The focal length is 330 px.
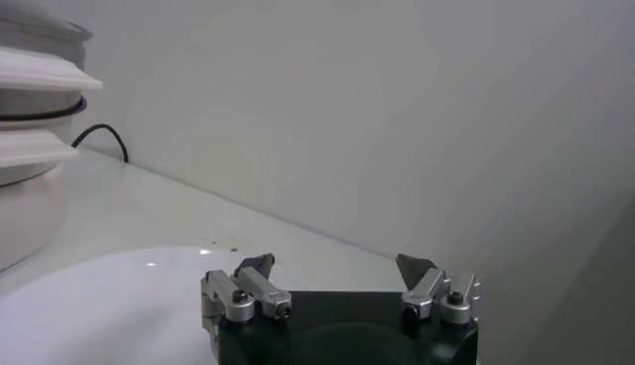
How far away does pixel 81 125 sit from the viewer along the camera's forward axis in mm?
607

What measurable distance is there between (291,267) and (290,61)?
32.1cm

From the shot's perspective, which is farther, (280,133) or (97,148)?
(97,148)

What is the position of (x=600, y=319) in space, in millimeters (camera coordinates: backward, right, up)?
(-550, 477, -232)

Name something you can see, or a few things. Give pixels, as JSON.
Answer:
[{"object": "dark cable", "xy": [102, 126]}]

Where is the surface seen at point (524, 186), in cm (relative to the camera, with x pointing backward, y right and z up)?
(-51.3, 32.3, -0.5)

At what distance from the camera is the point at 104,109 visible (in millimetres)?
592

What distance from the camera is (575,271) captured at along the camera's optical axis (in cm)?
53.5

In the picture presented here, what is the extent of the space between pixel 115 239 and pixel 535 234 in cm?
61.7

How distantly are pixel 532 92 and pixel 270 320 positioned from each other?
51.5 centimetres

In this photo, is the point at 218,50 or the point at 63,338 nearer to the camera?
the point at 63,338

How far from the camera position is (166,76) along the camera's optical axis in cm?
56.0

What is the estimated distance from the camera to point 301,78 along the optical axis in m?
0.526

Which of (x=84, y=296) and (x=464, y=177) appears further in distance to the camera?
(x=464, y=177)

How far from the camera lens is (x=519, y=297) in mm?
562

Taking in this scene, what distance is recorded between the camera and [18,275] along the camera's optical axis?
0.298 m

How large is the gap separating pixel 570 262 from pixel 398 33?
0.465m

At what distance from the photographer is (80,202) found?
43.9 cm
